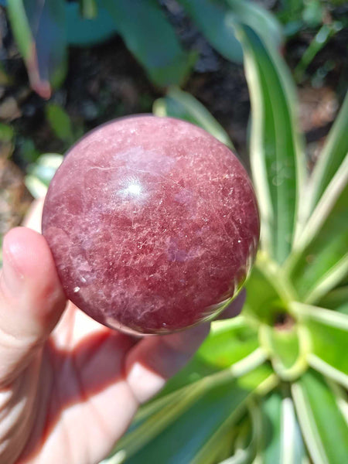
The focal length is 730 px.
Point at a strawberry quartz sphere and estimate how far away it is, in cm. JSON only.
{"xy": [151, 225], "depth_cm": 21.6}
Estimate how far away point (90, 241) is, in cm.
21.8
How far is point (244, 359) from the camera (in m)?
0.319
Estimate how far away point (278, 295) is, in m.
0.319
